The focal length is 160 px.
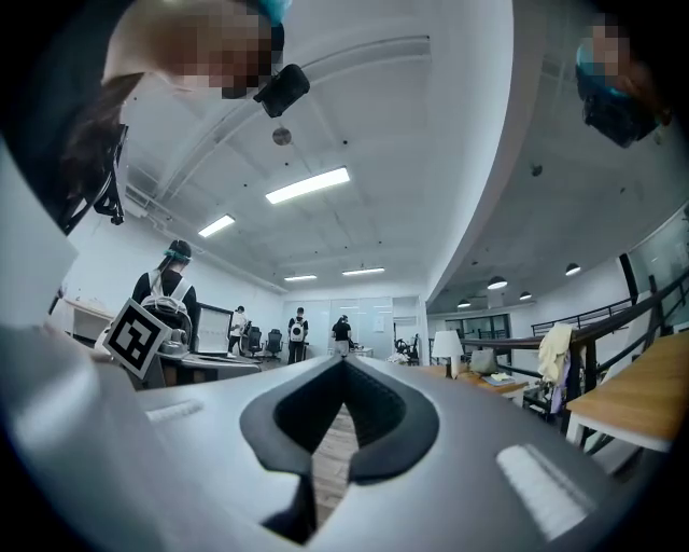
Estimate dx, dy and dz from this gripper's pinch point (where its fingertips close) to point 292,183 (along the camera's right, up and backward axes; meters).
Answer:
(-0.642, 1.220, -1.749)

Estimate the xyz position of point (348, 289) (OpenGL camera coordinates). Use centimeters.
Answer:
(16.4, -47.2, -573.9)

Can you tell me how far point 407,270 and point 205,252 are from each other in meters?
6.196

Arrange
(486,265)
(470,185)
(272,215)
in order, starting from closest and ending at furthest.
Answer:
(470,185), (272,215), (486,265)

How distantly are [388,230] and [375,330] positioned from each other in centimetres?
302.6

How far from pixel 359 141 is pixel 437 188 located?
1.419 metres

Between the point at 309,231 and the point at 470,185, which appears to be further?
the point at 309,231

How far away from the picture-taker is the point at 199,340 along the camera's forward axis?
106.8 cm

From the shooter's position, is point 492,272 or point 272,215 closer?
point 272,215

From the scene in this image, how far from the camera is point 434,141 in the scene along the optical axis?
175.1 cm

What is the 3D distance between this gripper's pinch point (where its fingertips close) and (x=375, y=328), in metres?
5.206

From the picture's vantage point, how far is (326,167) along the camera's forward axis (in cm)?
247.6

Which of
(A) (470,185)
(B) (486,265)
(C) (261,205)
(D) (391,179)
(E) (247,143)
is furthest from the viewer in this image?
(B) (486,265)

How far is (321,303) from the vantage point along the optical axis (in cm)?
586.4

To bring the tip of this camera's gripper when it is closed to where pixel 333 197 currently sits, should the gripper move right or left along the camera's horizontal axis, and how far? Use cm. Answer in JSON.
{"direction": "left", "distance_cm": 21.0}

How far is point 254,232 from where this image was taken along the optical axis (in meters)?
4.266

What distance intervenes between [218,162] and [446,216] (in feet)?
13.063

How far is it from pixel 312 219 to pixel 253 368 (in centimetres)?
399.2

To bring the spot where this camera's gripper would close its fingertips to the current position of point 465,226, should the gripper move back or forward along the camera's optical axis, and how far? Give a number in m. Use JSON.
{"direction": "forward", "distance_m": 1.429}

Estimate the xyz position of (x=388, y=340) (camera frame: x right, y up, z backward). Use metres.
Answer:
(1.362, -1.960, -4.721)

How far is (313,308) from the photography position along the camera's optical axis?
19.217ft

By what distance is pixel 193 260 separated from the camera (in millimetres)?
3721

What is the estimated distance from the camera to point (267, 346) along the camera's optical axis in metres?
5.311

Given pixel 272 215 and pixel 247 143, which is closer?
pixel 247 143

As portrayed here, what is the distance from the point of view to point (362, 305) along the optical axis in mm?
5361

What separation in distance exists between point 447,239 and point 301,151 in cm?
269.3

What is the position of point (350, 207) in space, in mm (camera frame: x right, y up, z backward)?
(150, 1513, -3437)
